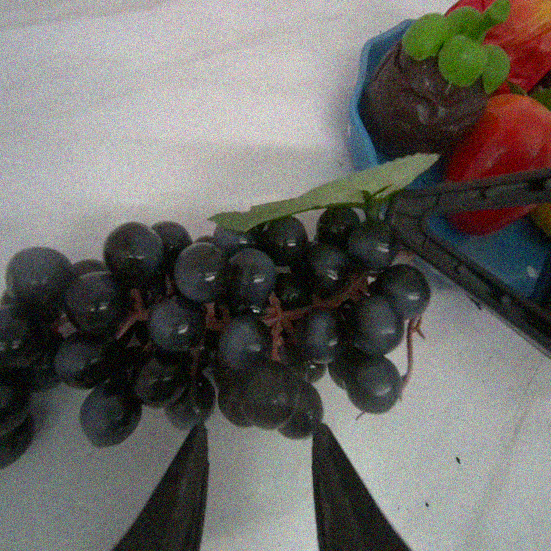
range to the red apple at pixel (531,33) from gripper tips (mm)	225
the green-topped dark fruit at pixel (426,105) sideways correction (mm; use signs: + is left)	-79
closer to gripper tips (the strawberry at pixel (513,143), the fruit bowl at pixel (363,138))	fruit bowl
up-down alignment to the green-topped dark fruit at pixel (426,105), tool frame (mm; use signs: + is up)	86
